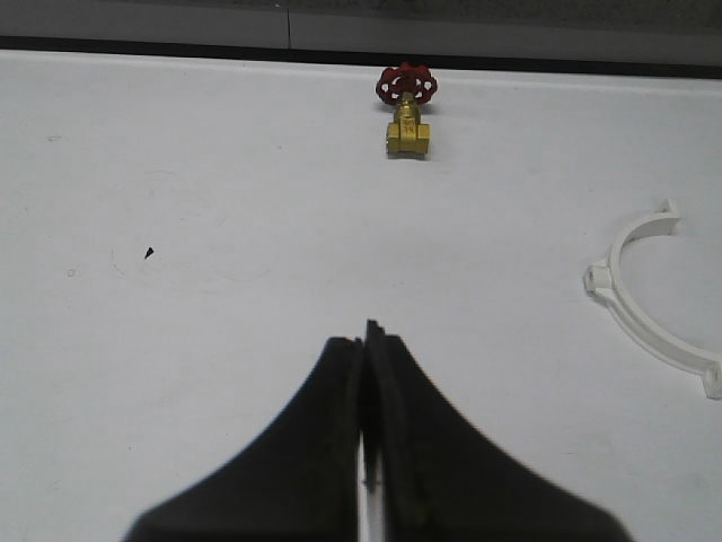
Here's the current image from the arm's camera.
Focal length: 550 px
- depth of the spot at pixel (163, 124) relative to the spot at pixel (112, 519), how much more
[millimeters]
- 181 millimeters
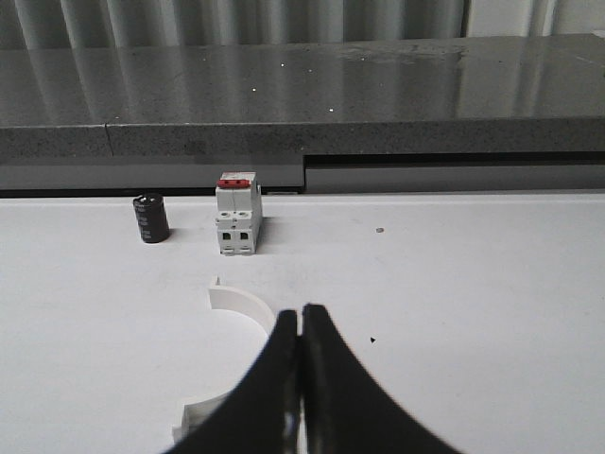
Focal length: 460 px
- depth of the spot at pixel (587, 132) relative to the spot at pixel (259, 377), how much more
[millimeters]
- 441 millimeters
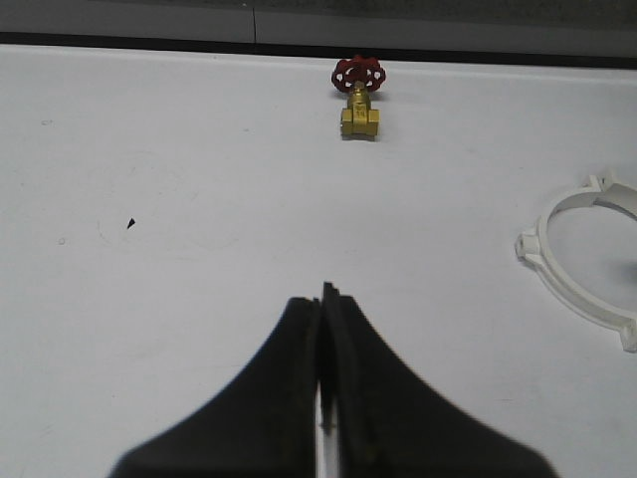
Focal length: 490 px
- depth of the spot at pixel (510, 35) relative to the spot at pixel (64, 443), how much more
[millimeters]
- 223 millimeters
